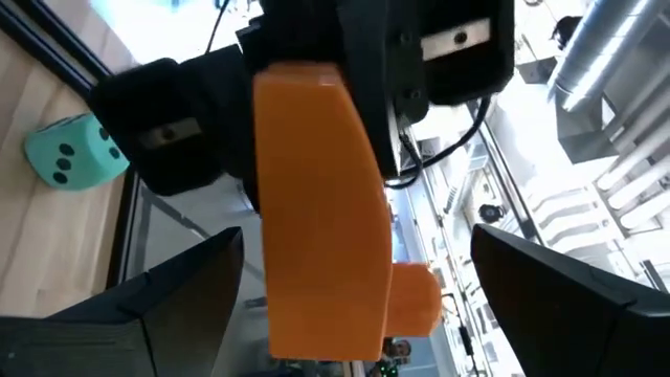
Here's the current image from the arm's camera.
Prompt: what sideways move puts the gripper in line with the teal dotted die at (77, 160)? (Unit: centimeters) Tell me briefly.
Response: That's 32.3 centimeters left.

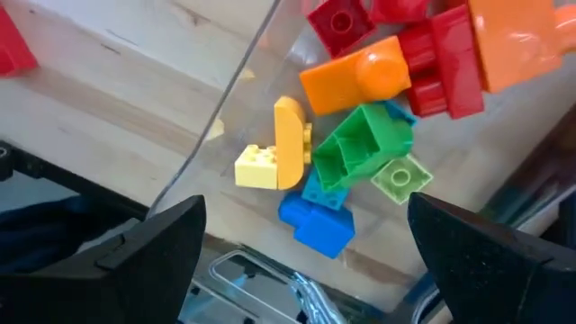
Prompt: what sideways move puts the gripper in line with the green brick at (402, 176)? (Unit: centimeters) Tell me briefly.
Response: That's 7.2 centimeters right.

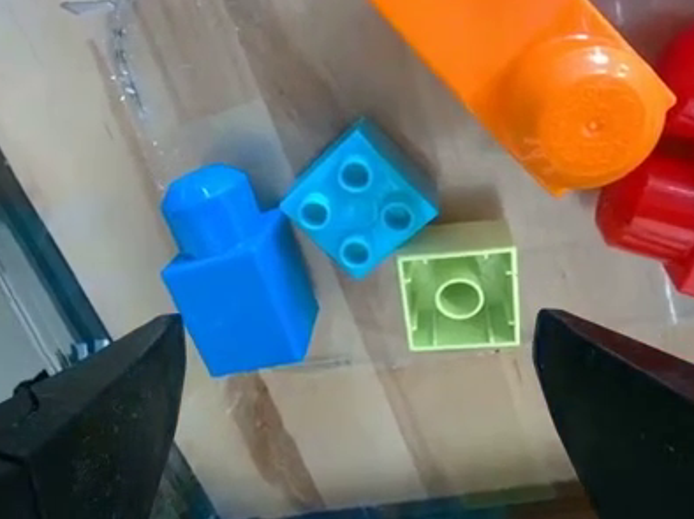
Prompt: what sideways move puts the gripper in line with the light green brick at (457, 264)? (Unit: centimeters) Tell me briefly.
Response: That's 2.8 centimeters right.

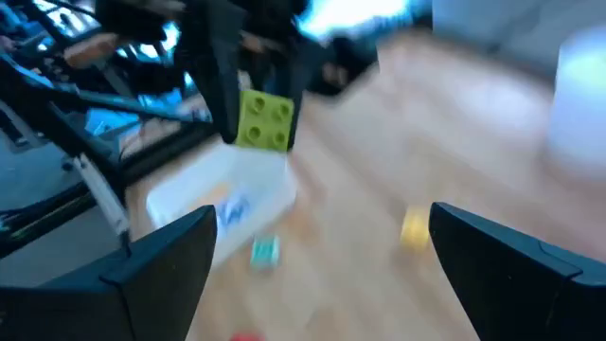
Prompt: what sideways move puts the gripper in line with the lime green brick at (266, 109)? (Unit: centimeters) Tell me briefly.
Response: That's 3.0 centimeters left.

